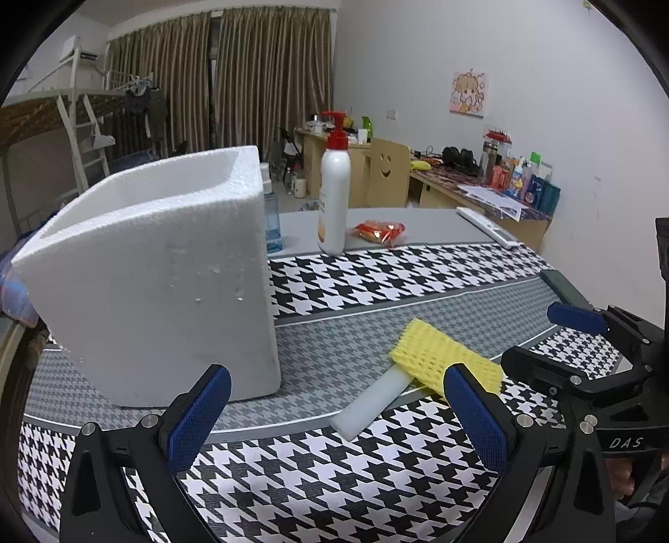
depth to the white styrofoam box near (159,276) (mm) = 101
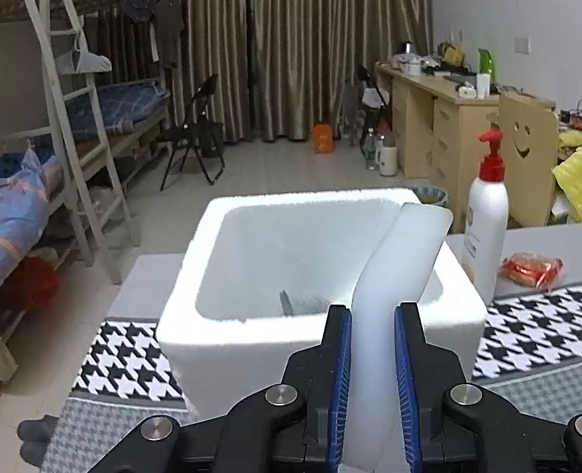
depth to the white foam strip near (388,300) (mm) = 128
